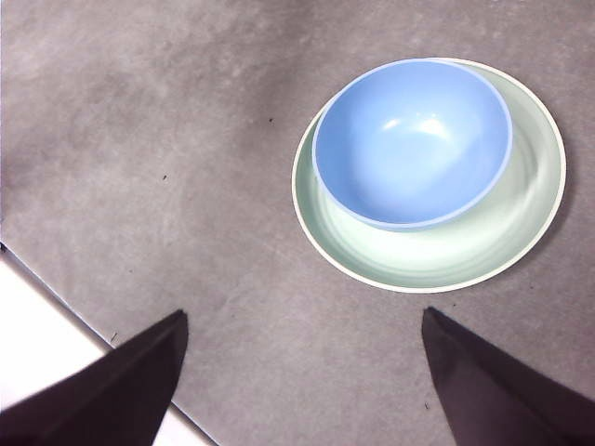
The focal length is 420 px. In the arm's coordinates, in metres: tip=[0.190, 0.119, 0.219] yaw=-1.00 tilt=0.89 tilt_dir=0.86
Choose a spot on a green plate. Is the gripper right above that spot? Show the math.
Green plate: at (456, 255)
Where the gripper would land: (399, 386)
Gap right in the image ≈ 0.051 m
Gap up in the image ≈ 0.089 m
Image right, in the arm's axes = (cos(yaw), sin(yaw)) = (cos(-1.00), sin(-1.00)) = (0.540, -0.841)
Image up, in the arm's axes = (-sin(yaw), cos(yaw)) = (0.841, 0.540)
Move = gap right × image right + gap up × image up = 0.051 × (0.540, -0.841) + 0.089 × (0.841, 0.540) = (0.102, 0.005) m
New position = tip + move = (0.190, 0.119) + (0.102, 0.005) = (0.292, 0.124) m
Length of the move = √(0.102² + 0.005²) = 0.102 m
Lined up (within 0.02 m)? 0.102 ≥ 0.02, so no
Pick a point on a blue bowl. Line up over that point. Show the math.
Blue bowl: at (412, 144)
Where the gripper would land: (399, 386)
Gap right in the image ≈ 0.031 m
Gap up in the image ≈ 0.193 m
Image right, in the arm's axes = (cos(yaw), sin(yaw)) = (cos(-1.00), sin(-1.00)) = (0.540, -0.841)
Image up, in the arm's axes = (-sin(yaw), cos(yaw)) = (0.841, 0.540)
Move = gap right × image right + gap up × image up = 0.031 × (0.540, -0.841) + 0.193 × (0.841, 0.540) = (0.179, 0.078) m
New position = tip + move = (0.190, 0.119) + (0.179, 0.078) = (0.369, 0.197) m
Length of the move = √(0.179² + 0.078²) = 0.195 m
Already lined up (within 0.02 m)? 0.195 ≥ 0.02, so no
